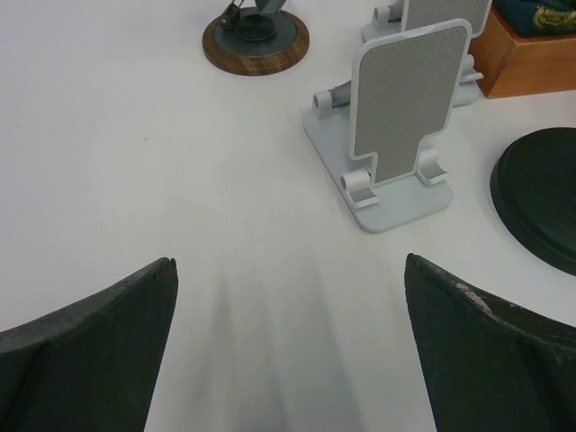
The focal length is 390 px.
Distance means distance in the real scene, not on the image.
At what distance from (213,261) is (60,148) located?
150mm

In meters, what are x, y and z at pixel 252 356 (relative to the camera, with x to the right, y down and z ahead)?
(-0.018, 0.073, 0.201)

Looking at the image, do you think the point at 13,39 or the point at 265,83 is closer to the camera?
the point at 265,83

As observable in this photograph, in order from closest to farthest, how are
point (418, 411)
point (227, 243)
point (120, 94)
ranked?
point (418, 411), point (227, 243), point (120, 94)

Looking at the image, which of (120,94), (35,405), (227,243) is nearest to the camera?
(35,405)

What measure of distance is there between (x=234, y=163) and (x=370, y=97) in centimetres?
11.2

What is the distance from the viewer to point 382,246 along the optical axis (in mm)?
234

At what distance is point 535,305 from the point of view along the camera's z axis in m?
0.212

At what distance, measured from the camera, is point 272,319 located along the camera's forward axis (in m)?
0.211

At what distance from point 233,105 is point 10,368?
0.867 feet

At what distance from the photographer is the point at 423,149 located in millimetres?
248

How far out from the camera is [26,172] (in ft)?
0.887

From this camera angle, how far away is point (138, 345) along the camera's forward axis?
11.0cm

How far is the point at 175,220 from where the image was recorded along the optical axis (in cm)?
24.8

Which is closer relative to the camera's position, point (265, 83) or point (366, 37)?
point (265, 83)

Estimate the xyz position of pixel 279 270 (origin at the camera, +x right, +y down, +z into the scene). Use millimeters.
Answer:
(-5, 32, 227)

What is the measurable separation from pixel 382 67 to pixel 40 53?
0.314 m

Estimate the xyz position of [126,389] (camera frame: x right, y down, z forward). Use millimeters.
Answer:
(-43, 46, 103)

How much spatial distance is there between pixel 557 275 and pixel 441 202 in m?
0.077

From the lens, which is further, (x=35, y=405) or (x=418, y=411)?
(x=418, y=411)

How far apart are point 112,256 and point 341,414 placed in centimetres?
15.7

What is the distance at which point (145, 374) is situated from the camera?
11.6 centimetres

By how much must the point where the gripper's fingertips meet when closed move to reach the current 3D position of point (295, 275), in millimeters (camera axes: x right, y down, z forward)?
(3, 16, 76)

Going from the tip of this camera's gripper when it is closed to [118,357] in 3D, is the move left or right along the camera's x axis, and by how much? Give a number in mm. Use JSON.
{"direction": "left", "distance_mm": 44}

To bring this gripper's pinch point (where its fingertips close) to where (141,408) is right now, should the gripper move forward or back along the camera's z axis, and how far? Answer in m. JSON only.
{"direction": "back", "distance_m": 0.036}

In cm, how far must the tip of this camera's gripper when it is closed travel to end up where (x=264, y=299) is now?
7.5

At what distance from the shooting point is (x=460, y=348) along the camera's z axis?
9.8cm
